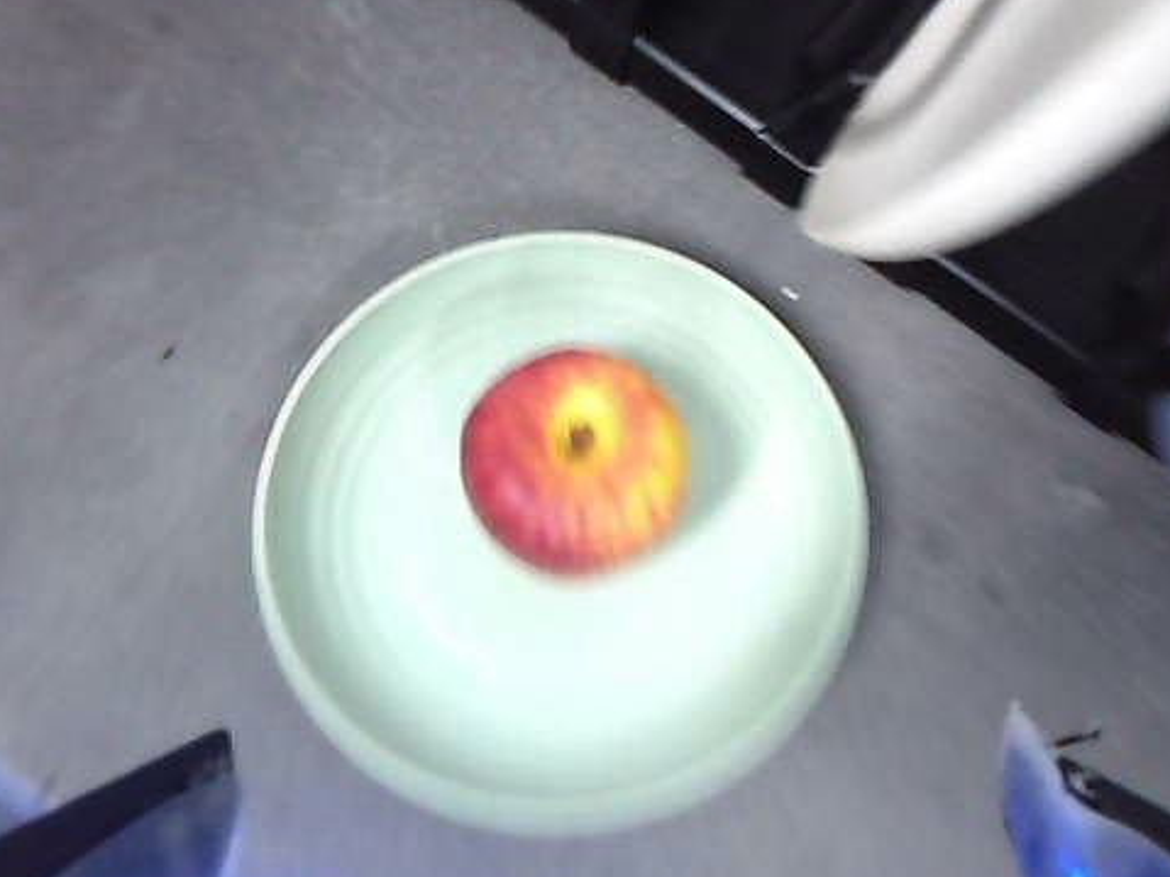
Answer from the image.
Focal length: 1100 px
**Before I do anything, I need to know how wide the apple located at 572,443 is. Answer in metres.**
0.066 m.

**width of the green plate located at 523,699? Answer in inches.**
7.9 in.

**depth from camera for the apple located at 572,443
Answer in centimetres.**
31.6 cm.

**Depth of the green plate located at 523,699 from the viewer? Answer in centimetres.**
37.4 cm.

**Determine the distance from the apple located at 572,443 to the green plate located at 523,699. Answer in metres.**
0.102 m.

